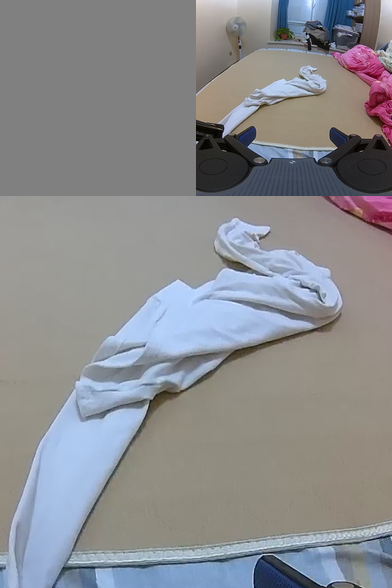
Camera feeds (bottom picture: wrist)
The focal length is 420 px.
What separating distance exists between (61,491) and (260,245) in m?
0.761

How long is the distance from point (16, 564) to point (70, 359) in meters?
0.319

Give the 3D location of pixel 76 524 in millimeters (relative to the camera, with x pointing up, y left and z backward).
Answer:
(-131, 118, -381)

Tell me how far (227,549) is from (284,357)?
335 mm

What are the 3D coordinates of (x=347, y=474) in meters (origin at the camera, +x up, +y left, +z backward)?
(-0.092, -0.185, -0.464)

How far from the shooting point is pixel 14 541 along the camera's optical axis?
35.7cm

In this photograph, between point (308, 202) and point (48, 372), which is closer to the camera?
point (48, 372)

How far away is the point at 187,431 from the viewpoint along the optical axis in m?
0.502

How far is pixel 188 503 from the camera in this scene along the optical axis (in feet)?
1.386

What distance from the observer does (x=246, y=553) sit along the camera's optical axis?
37.6 cm

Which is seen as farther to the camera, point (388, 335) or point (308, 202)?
point (308, 202)

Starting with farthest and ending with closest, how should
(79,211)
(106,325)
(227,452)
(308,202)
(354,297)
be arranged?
(308,202) → (79,211) → (354,297) → (106,325) → (227,452)

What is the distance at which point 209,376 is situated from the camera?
57.8cm

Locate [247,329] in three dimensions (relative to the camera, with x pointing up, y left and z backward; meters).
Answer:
(0.096, -0.080, -0.628)

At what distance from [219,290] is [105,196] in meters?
0.766

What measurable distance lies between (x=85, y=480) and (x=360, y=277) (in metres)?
0.756

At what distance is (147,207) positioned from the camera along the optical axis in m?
1.116

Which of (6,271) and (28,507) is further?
(6,271)

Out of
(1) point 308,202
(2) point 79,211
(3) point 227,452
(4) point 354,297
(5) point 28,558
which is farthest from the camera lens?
(1) point 308,202

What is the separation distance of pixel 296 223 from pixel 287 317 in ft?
1.870

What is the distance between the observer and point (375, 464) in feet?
1.566

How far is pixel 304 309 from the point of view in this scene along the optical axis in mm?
683

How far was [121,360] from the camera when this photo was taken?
1.791 feet
